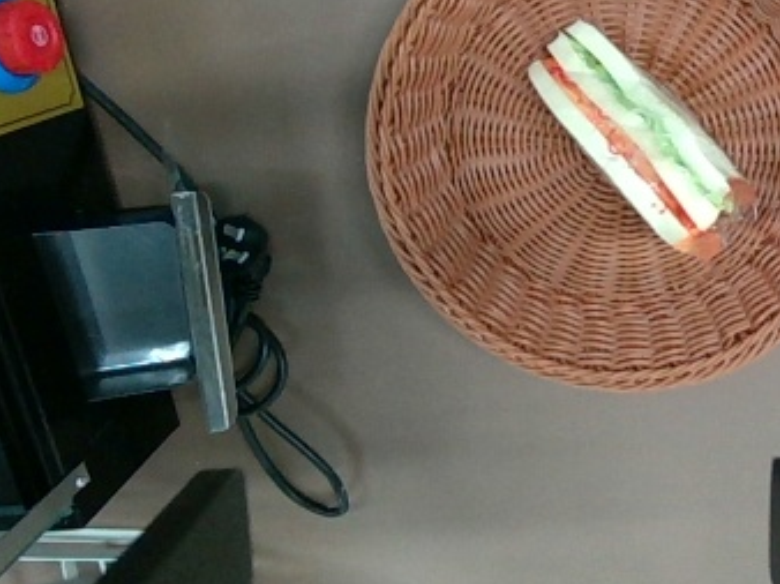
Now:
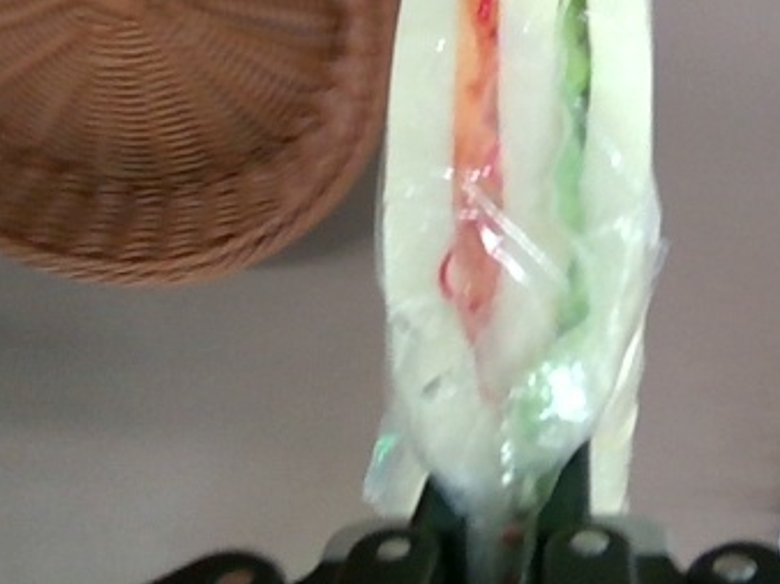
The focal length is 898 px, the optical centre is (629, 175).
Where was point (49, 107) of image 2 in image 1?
[565, 252]
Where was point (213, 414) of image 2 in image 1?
[700, 492]
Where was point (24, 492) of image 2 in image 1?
out of view
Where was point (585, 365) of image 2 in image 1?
out of view
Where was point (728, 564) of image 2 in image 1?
on the gripper
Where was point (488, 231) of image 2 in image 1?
out of view
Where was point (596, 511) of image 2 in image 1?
on the gripper
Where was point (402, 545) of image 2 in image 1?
on the gripper
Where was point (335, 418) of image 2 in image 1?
out of view
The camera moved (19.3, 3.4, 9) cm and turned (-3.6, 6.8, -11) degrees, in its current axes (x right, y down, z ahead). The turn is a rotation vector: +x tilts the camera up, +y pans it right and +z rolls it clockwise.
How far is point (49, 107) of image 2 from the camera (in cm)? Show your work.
Match in image 1: (565, 252)
Lens distortion: small
With the camera's turn undone = (565, 252) rotated by (3.6, -6.8, 11) degrees = (449, 172)
Shift in x = 449 - 49 = 400 px
Pixels from centre = 449 - 629 = -180 px
Depth = (focal length * move right - pixels from centre * move ahead) / shift = (898 * 19.3 - (-180) * 9) / 400 = (17331.4 - (-1620)) / 400 = 18951.4 / 400 = 47.4 cm
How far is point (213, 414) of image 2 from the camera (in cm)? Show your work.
Match in image 1: (700, 492)
Lens distortion: small
With the camera's turn undone = (700, 492) rotated by (3.6, -6.8, 11) degrees = (538, 428)
Shift in x = 538 - 213 = 325 px
Pixels from centre = 538 - 629 = -91 px
Depth = (focal length * move right - pixels from centre * move ahead) / shift = (898 * 19.3 - (-91) * 9) / 325 = (17331.4 - (-819)) / 325 = 18150.4 / 325 = 55.8 cm
